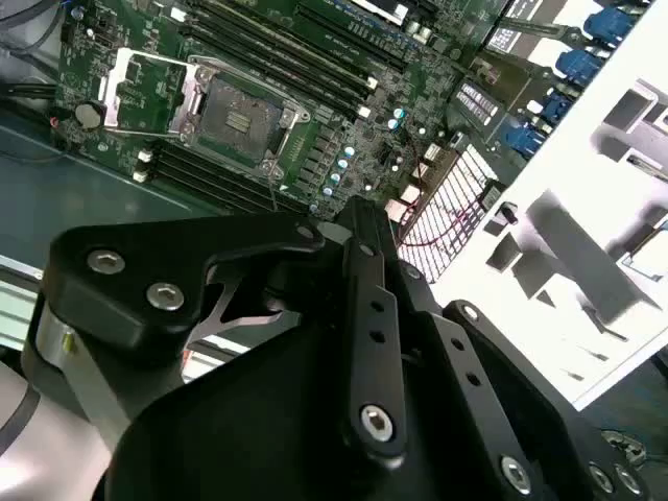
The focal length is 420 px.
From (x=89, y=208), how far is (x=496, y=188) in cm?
29.2

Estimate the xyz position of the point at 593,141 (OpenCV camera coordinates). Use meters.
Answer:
(0.223, -0.090, 0.350)

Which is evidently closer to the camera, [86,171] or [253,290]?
[253,290]

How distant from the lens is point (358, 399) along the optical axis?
0.067 m

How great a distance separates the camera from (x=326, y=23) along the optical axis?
0.299 meters

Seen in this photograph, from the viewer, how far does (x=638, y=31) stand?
0.166 m

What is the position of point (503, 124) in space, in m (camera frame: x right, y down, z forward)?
(0.094, -0.068, 0.227)

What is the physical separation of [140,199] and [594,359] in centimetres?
53.1

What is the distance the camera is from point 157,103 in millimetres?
335

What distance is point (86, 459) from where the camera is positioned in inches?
15.37

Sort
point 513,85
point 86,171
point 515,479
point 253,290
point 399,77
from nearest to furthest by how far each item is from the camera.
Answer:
1. point 515,479
2. point 253,290
3. point 513,85
4. point 399,77
5. point 86,171

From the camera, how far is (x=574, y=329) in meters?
0.469

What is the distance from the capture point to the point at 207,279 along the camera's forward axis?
9.2 centimetres

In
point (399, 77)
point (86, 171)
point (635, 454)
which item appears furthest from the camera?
point (635, 454)

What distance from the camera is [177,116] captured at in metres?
0.329

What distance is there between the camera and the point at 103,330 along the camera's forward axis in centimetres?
7.0

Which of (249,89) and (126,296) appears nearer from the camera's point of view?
(126,296)

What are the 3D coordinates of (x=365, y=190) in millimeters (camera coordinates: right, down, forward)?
(29, -50, 368)

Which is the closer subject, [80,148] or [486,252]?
[486,252]

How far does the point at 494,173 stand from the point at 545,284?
0.623 ft

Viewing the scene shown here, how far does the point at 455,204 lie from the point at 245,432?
9.44 inches

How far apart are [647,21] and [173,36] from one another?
11.54 inches

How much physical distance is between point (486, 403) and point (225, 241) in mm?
66
